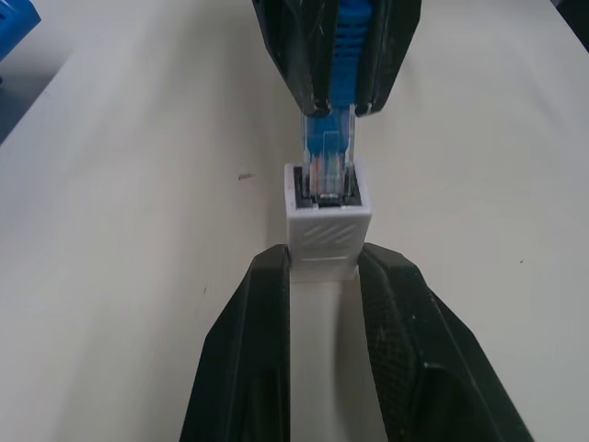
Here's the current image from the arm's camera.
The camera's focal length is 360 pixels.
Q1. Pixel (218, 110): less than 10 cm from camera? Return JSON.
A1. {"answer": false}

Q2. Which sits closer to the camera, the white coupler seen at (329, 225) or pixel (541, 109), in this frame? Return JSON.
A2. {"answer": "white coupler seen at (329, 225)"}

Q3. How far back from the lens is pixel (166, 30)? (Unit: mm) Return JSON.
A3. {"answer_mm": 198}

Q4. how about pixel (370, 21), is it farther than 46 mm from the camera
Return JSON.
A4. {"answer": true}

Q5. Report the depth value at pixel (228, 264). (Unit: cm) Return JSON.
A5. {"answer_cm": 11}

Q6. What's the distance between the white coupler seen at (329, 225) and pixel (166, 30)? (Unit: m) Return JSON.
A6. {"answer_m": 0.17}

